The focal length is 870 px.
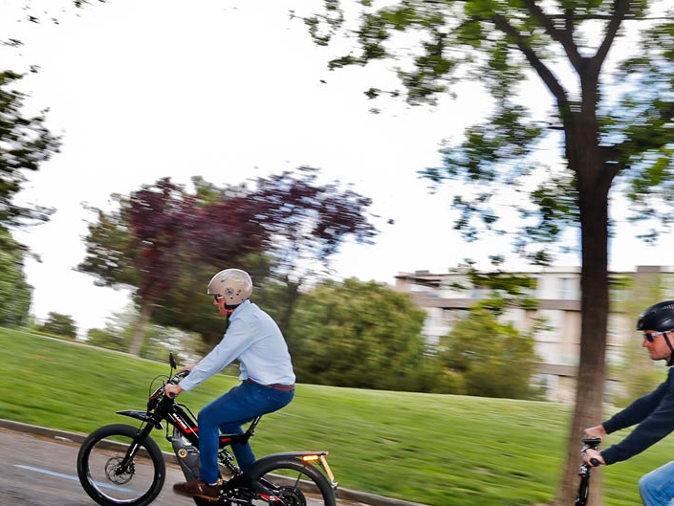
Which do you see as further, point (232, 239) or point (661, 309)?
point (232, 239)

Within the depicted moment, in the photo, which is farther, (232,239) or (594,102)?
(232,239)

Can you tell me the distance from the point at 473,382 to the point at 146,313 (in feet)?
61.9

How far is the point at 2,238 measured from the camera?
37.5m

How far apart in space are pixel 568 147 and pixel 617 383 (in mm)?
34085

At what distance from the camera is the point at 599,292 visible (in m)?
11.0

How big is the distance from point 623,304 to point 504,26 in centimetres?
3555

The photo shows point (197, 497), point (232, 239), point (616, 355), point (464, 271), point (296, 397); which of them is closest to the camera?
point (197, 497)

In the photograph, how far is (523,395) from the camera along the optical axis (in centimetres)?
4417

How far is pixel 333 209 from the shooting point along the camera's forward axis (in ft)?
96.8

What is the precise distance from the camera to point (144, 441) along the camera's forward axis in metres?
7.41

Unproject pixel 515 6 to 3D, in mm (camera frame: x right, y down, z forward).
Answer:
(2093, -2864, 10297)

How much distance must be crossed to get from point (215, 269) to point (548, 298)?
53.6 m

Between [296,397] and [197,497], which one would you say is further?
[296,397]

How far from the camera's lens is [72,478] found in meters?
8.99

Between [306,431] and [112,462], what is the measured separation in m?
9.32

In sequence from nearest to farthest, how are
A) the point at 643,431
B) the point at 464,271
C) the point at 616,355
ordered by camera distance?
the point at 643,431 < the point at 464,271 < the point at 616,355

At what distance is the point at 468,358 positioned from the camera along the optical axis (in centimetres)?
4510

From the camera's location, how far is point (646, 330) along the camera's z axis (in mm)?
5160

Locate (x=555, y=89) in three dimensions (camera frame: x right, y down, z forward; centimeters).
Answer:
(282, -209, 1122)

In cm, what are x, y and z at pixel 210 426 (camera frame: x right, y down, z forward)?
(-101, 140, 694)

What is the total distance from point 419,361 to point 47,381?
3074 centimetres

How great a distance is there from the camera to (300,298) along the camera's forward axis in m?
33.7
